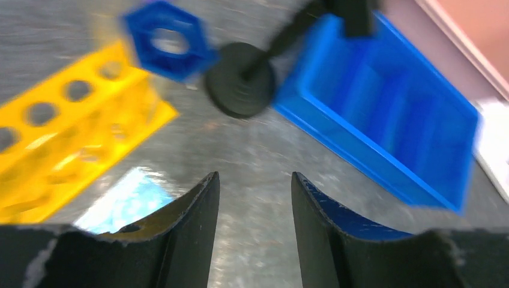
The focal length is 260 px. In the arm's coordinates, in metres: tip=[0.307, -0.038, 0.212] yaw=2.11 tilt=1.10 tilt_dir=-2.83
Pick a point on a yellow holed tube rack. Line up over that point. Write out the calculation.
Yellow holed tube rack: at (66, 132)
Where the gripper would land: (192, 183)
Offset right in the picture ≈ -0.119 m
Offset up in the picture ≈ 0.040 m
Picture right, in the arm's axes = (cos(yaw), sin(yaw)) = (cos(2.11), sin(2.11)) = (-0.513, 0.858)
Picture up, in the arm's axes = (-sin(yaw), cos(yaw)) = (-0.858, -0.513)
Move = offset right × picture right + offset up × picture up = -0.119 × (-0.513, 0.858) + 0.040 × (-0.858, -0.513) = (0.027, -0.123) m
Goal = tip + move = (0.307, -0.038) + (0.027, -0.123) = (0.334, -0.161) m
Distance to move = √(0.027² + (-0.123)²) = 0.126 m
Already lined up (within 0.02 m)? 0.126 ≥ 0.02, so no
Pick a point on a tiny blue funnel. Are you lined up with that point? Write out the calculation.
Tiny blue funnel: at (168, 41)
Where the gripper would land: (192, 183)
Offset right in the picture ≈ -0.049 m
Offset up in the picture ≈ 0.085 m
Picture right, in the arm's axes = (cos(yaw), sin(yaw)) = (cos(2.11), sin(2.11)) = (-0.513, 0.858)
Picture up, in the arm's axes = (-sin(yaw), cos(yaw)) = (-0.858, -0.513)
Move = offset right × picture right + offset up × picture up = -0.049 × (-0.513, 0.858) + 0.085 × (-0.858, -0.513) = (-0.048, -0.086) m
Goal = tip + move = (0.307, -0.038) + (-0.048, -0.086) = (0.259, -0.124) m
Distance to move = √((-0.048)² + (-0.086)²) = 0.098 m
Lined up (within 0.02 m)? 0.098 ≥ 0.02, so no
